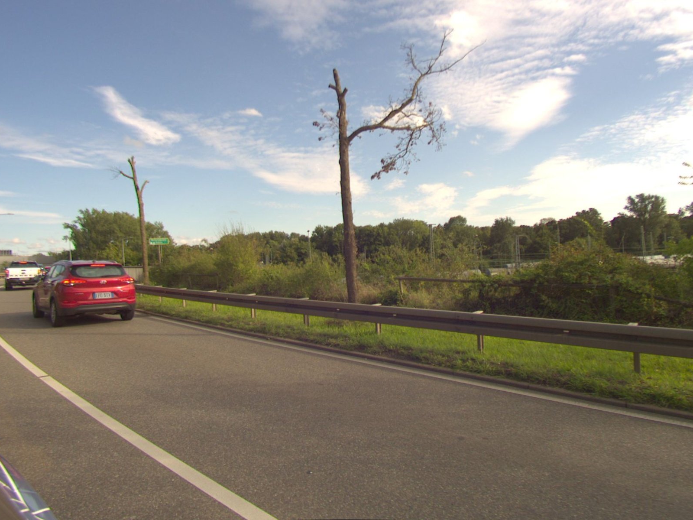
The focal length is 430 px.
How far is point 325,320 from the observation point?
962cm

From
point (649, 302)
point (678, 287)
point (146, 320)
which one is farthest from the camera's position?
point (146, 320)

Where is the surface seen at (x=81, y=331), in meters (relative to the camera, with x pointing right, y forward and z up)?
(-6.16, 10.08, -1.62)

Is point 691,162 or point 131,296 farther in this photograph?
point 131,296

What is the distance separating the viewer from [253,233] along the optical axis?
59.9 ft

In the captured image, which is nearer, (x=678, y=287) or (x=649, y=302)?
(x=649, y=302)

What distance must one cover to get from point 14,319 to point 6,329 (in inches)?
94.2

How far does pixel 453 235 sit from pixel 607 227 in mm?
4433

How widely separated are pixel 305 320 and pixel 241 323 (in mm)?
1525

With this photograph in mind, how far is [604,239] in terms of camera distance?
956 cm

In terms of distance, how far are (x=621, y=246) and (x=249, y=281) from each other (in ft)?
45.4

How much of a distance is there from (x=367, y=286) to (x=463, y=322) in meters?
6.98

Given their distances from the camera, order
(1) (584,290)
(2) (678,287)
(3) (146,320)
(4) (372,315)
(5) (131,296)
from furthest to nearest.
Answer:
(3) (146,320)
(5) (131,296)
(1) (584,290)
(2) (678,287)
(4) (372,315)

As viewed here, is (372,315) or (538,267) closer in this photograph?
(372,315)

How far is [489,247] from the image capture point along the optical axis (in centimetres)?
1349

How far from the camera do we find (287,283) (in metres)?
17.5

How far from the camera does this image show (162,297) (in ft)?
45.3

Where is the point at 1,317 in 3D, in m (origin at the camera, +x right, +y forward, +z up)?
(-10.44, 13.11, -1.70)

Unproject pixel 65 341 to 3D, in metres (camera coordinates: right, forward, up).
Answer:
(-5.76, 8.89, -1.62)

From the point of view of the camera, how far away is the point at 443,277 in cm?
1373

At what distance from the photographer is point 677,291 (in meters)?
8.85

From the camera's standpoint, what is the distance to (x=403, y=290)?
12026 mm

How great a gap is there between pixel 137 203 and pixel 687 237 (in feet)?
56.9
